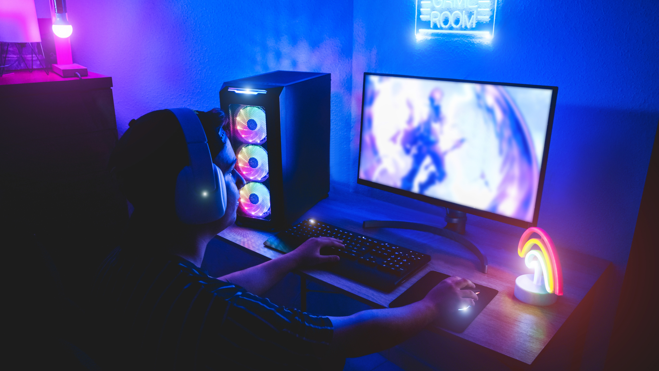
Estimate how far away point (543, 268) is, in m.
0.985
